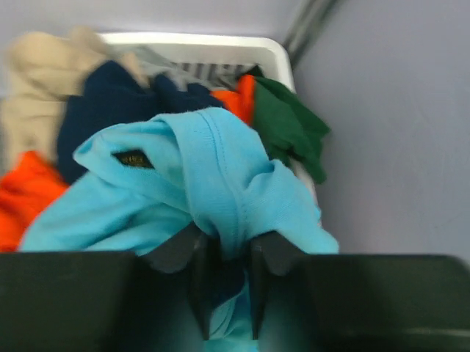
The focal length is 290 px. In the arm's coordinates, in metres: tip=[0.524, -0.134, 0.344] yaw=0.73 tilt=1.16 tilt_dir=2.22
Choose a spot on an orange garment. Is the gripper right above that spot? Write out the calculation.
Orange garment: at (31, 186)
Where the gripper would land: (230, 210)
Offset right in the image ~ -0.164 m
Offset up in the image ~ 0.038 m
Image right, in the arm's axes = (cos(yaw), sin(yaw)) = (cos(0.73), sin(0.73)) = (0.745, 0.667)
Image up, in the arm's axes = (-sin(yaw), cos(yaw)) = (-0.667, 0.745)
Move = offset right * image right + offset up * image up = -0.164 * (0.745, 0.667) + 0.038 * (-0.667, 0.745) = (-0.148, -0.081) m
New position = tip + move = (0.524, -0.134) + (-0.148, -0.081) = (0.376, -0.215) m
Distance to move = sqrt((-0.148)**2 + (-0.081)**2) = 0.169 m
Lined up (within 0.02 m)? 0.169 >= 0.02, so no
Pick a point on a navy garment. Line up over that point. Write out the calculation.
Navy garment: at (113, 99)
Where the gripper would land: (230, 210)
Offset right in the image ~ -0.082 m
Offset up in the image ~ 0.095 m
Image right, in the arm's axes = (cos(yaw), sin(yaw)) = (cos(0.73), sin(0.73)) = (0.745, 0.667)
Image up, in the arm's axes = (-sin(yaw), cos(yaw)) = (-0.667, 0.745)
Move = offset right * image right + offset up * image up = -0.082 * (0.745, 0.667) + 0.095 * (-0.667, 0.745) = (-0.124, 0.016) m
New position = tip + move = (0.524, -0.134) + (-0.124, 0.016) = (0.400, -0.118) m
Distance to move = sqrt((-0.124)**2 + 0.016**2) = 0.125 m
Lined up already (within 0.02 m)? 0.125 >= 0.02, so no
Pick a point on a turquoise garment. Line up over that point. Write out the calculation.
Turquoise garment: at (204, 171)
Where the gripper would land: (230, 210)
Offset right in the image ~ -0.018 m
Offset up in the image ~ 0.007 m
Image right, in the arm's axes = (cos(yaw), sin(yaw)) = (cos(0.73), sin(0.73)) = (0.745, 0.667)
Image up, in the arm's axes = (-sin(yaw), cos(yaw)) = (-0.667, 0.745)
Move = offset right * image right + offset up * image up = -0.018 * (0.745, 0.667) + 0.007 * (-0.667, 0.745) = (-0.018, -0.007) m
New position = tip + move = (0.524, -0.134) + (-0.018, -0.007) = (0.506, -0.141) m
Distance to move = sqrt((-0.018)**2 + (-0.007)**2) = 0.019 m
Lined up already (within 0.02 m)? 0.019 < 0.02, so yes
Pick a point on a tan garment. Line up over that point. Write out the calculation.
Tan garment: at (48, 66)
Where the gripper would land: (230, 210)
Offset right in the image ~ -0.147 m
Offset up in the image ~ 0.134 m
Image right, in the arm's axes = (cos(yaw), sin(yaw)) = (cos(0.73), sin(0.73)) = (0.745, 0.667)
Image up, in the arm's axes = (-sin(yaw), cos(yaw)) = (-0.667, 0.745)
Move = offset right * image right + offset up * image up = -0.147 * (0.745, 0.667) + 0.134 * (-0.667, 0.745) = (-0.199, 0.002) m
New position = tip + move = (0.524, -0.134) + (-0.199, 0.002) = (0.325, -0.132) m
Distance to move = sqrt((-0.199)**2 + 0.002**2) = 0.199 m
Lined up already (within 0.02 m)? 0.199 >= 0.02, so no
